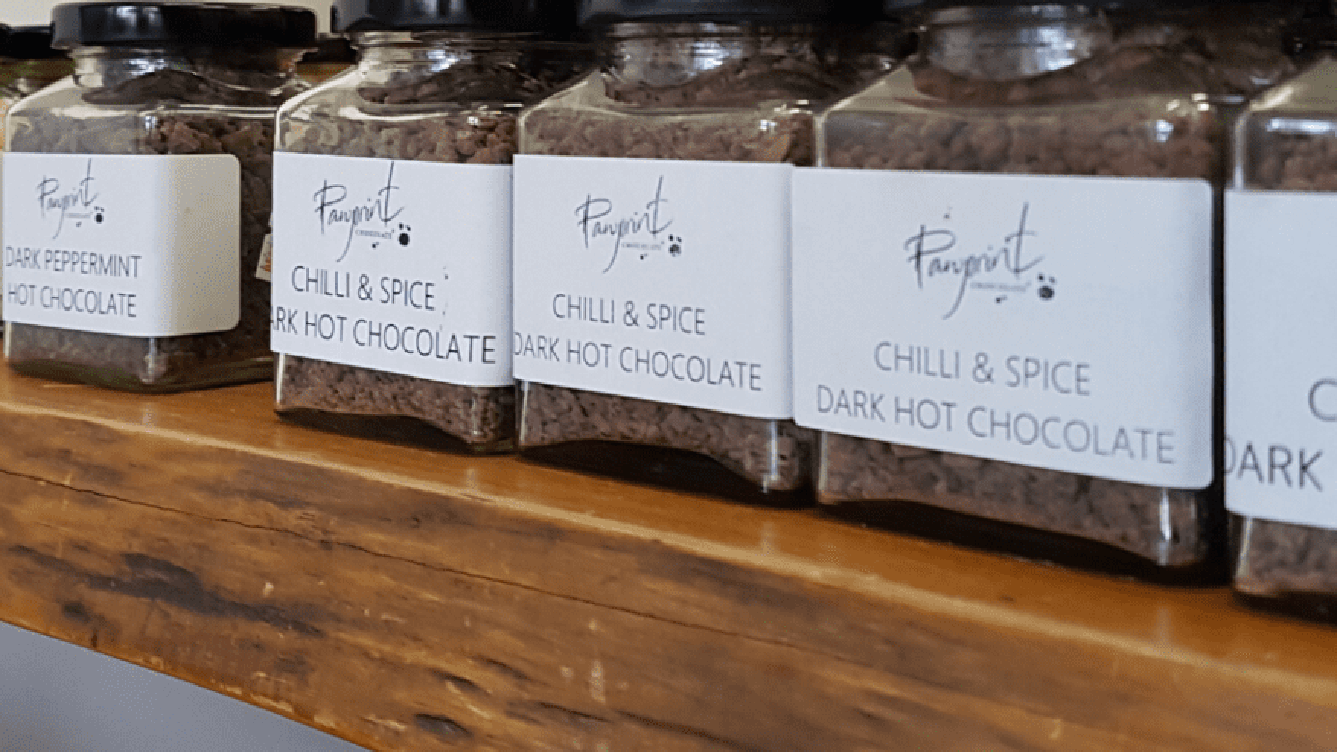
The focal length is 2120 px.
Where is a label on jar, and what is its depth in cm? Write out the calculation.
Location: (1011, 317)
Opposite edges: (795, 279), (1211, 355)
Apparent size = sqrt((1211 - 795)^2 + (355 - 279)^2) = 423 px
Actual size ≈ 6.8 cm
Depth = focal length * actual size / apparent size = 2120 * 6.8 / 423 = 34.1 cm
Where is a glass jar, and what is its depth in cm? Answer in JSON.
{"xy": [1037, 242], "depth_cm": 34.1}
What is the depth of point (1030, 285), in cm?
34.3
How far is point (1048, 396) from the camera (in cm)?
34.0
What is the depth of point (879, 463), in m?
0.37
